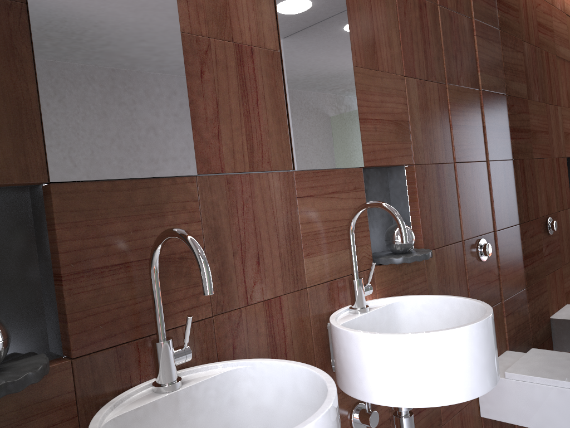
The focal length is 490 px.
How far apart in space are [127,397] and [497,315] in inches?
69.9

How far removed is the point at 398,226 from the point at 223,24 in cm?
67

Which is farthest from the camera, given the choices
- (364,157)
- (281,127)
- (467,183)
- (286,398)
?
(467,183)

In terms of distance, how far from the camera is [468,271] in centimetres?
201

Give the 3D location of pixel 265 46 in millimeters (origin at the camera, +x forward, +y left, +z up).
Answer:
(1282, 50, 434)

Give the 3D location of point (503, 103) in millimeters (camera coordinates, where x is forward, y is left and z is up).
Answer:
(2378, -1053, 530)

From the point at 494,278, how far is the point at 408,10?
46.9 inches

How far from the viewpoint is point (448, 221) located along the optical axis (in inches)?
76.0

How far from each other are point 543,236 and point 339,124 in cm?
144

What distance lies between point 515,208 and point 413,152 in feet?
3.06

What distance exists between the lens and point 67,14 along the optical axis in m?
0.91

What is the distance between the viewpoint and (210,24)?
1156 millimetres

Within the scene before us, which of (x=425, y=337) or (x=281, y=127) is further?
(x=281, y=127)

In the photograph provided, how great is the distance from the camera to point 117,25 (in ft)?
3.23

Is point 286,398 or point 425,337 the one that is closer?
point 286,398

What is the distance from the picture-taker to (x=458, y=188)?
1999mm

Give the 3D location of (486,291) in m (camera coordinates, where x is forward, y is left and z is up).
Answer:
(2.12, -0.86, -0.33)

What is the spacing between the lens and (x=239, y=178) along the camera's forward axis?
1189 millimetres

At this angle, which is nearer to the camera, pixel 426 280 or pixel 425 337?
pixel 425 337

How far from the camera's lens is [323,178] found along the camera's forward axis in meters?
1.41

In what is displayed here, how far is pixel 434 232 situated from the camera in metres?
1.84

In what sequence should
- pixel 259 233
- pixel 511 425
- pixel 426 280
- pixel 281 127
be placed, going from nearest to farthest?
1. pixel 259 233
2. pixel 281 127
3. pixel 426 280
4. pixel 511 425

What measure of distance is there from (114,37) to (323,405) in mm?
789
